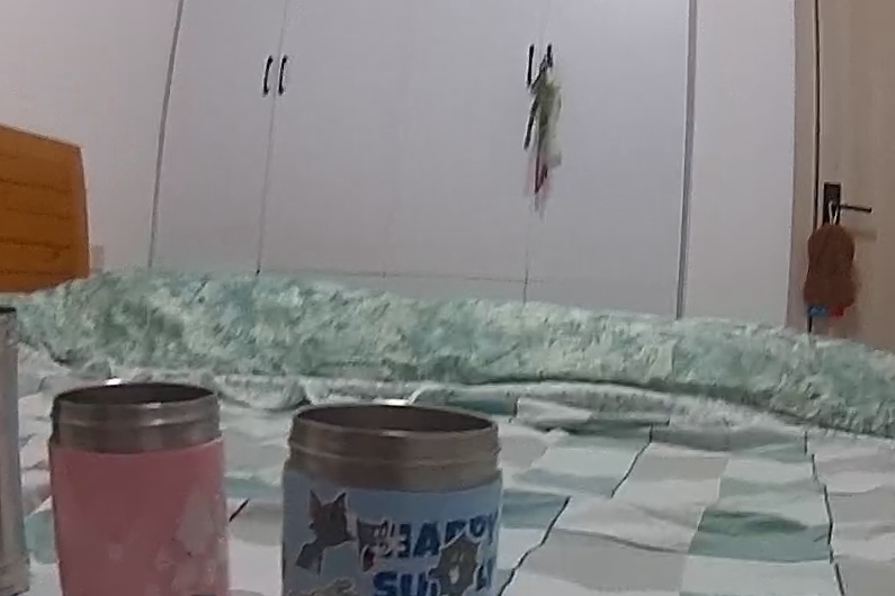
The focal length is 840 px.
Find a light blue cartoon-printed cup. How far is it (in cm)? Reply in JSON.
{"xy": [390, 536], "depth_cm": 28.1}
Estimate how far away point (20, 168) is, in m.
1.924
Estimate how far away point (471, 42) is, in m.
2.387
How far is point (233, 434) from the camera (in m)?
0.910
